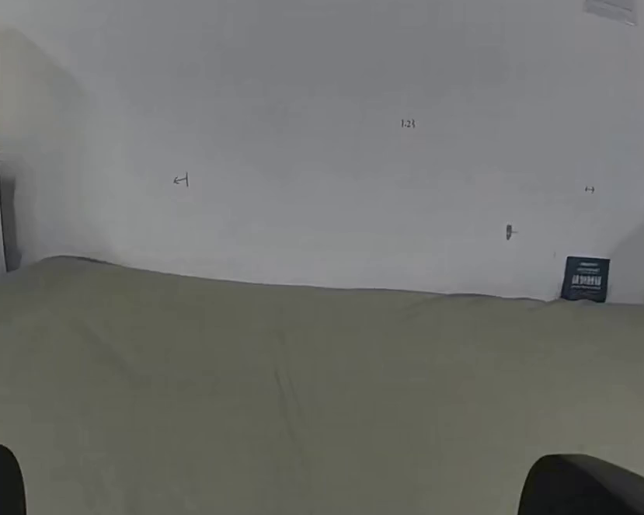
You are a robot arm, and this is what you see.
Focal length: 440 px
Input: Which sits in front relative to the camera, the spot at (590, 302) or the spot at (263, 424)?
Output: the spot at (263, 424)
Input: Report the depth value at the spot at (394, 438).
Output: 0.571 meters
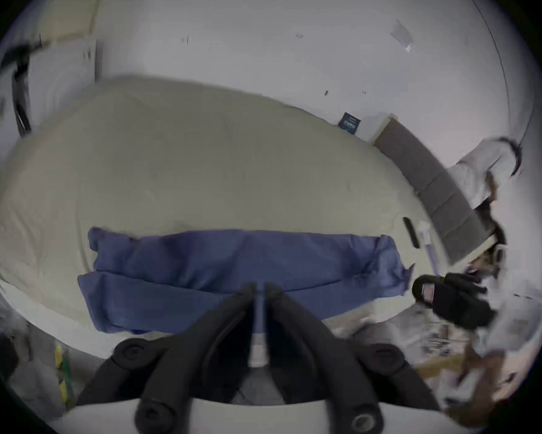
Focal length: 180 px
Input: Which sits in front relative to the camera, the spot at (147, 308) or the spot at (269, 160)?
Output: the spot at (147, 308)
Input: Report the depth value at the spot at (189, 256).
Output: 0.219 meters
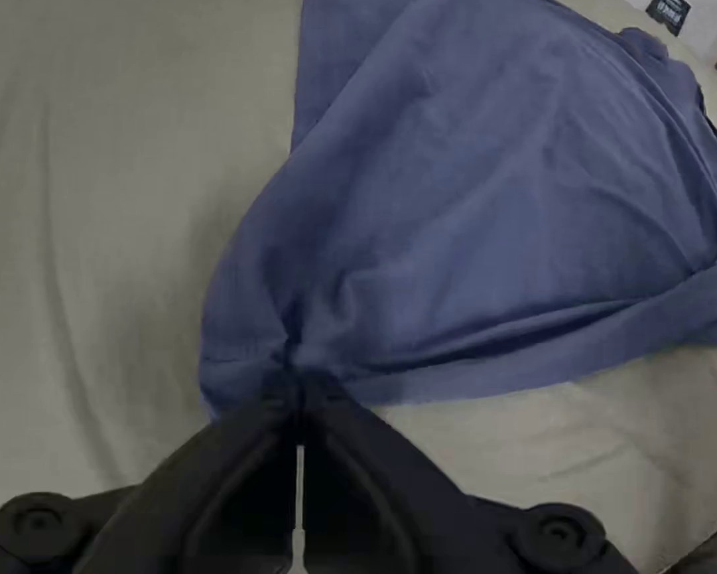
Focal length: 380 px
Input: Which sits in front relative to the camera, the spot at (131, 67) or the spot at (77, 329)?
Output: the spot at (77, 329)
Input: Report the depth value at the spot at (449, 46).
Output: 0.247 meters
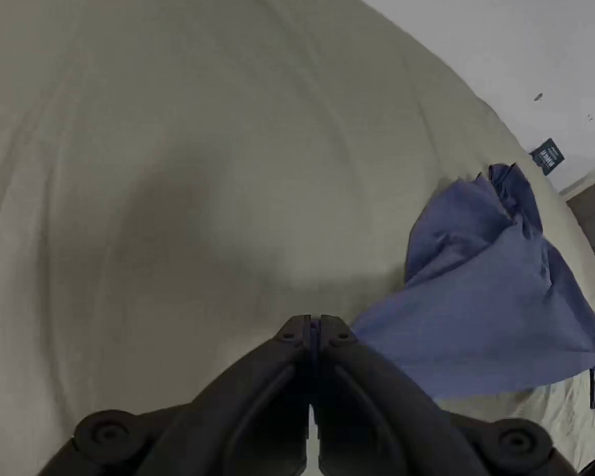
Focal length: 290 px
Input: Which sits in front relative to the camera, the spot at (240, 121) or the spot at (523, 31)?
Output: the spot at (240, 121)
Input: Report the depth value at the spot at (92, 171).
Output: 0.139 meters
